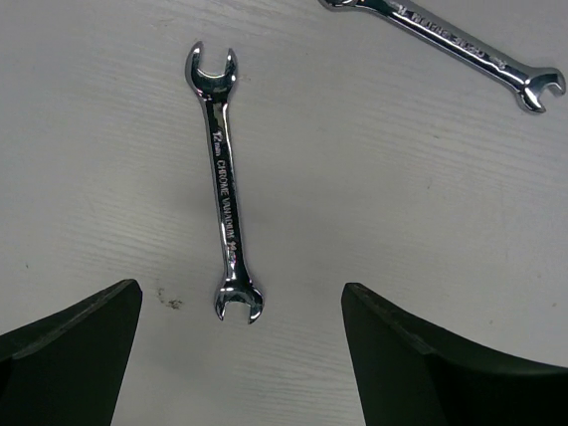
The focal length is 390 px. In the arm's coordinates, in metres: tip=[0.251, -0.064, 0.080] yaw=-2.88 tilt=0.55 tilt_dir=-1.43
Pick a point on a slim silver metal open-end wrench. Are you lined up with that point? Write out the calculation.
Slim silver metal open-end wrench: pixel (527, 80)
Spot straight below the gripper: (235, 235)
Offset right in the picture ≈ 0.145 m
Offset up in the picture ≈ 0.080 m
Picture right, in the arm's axes = (cos(yaw), sin(yaw)) = (cos(-2.88), sin(-2.88)) = (-0.966, -0.259)
Picture up, in the arm's axes = (-sin(yaw), cos(yaw)) = (0.259, -0.966)
Move = offset right · picture right + offset up · picture up = 0.145 · (-0.966, -0.259) + 0.080 · (0.259, -0.966) = (-0.119, -0.115) m
Goal = tip + move = (0.251, -0.064) + (-0.119, -0.115) = (0.132, -0.179) m
Length of the move = √((-0.119)² + (-0.115)²) = 0.165 m
Lined up (within 0.02 m)? 0.165 ≥ 0.02, so no
